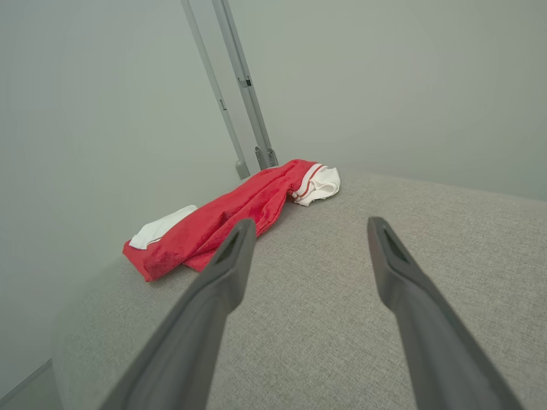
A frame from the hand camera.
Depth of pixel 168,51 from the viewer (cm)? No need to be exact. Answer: 81 cm.
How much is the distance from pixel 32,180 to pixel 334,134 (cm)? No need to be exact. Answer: 77 cm.
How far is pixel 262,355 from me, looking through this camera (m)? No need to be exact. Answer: 0.24 m.
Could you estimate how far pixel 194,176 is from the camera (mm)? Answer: 931 mm.
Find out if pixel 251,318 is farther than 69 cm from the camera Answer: No.
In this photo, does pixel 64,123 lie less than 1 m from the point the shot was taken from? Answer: Yes.
